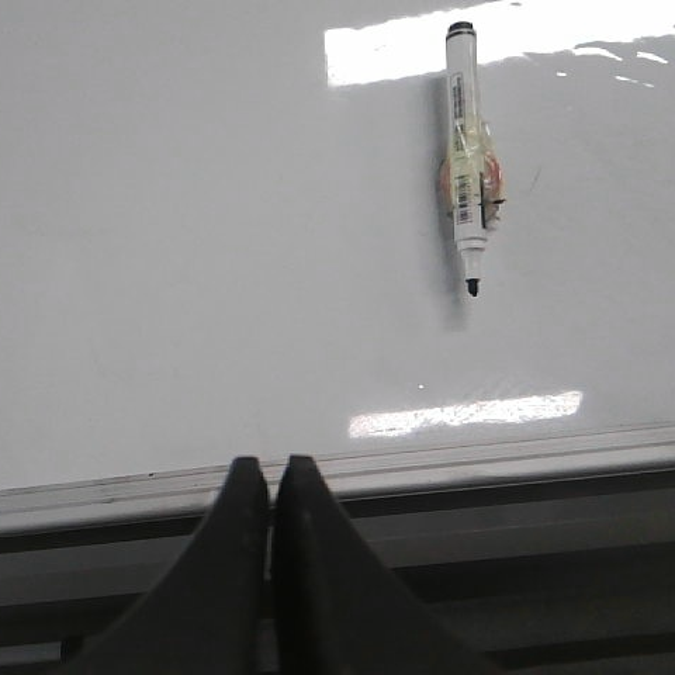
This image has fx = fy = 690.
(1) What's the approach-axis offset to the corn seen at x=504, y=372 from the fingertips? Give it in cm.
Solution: This photo doesn't show any corn.
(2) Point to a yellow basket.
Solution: I'd need a view that shows the yellow basket, and this one doesn't.
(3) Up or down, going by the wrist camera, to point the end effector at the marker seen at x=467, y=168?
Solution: Up.
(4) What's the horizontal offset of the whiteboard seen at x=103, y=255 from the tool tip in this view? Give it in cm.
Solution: 8.2 cm left.
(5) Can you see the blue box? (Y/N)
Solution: N.
